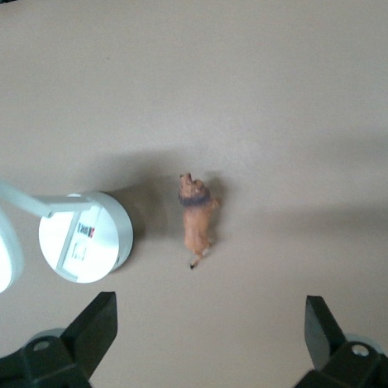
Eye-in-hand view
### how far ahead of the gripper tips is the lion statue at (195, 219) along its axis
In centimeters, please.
About 19.2 centimeters.

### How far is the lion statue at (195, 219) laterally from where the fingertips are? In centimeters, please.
Left 3.0 centimeters.

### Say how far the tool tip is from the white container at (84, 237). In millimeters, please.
About 316 millimeters.

